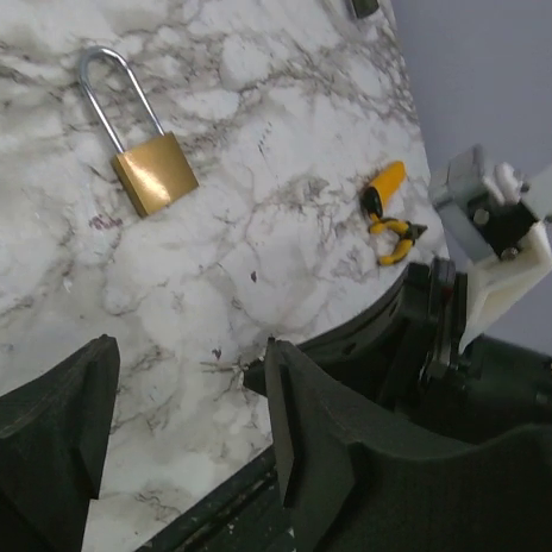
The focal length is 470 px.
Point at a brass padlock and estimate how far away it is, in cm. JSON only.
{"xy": [156, 175], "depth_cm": 32.3}
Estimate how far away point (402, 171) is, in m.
0.600
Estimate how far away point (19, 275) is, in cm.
26.7
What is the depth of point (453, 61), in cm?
67.1
